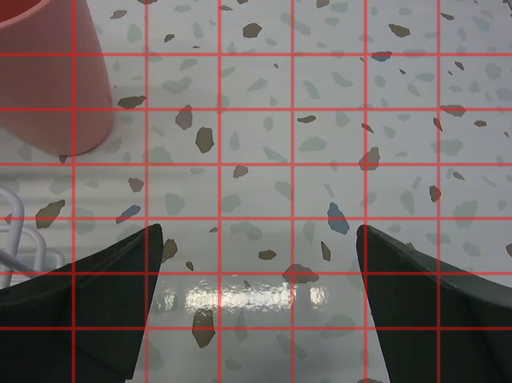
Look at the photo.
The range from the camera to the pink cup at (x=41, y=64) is 142 millimetres.
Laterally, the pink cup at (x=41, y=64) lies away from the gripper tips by 93 millimetres to the left.
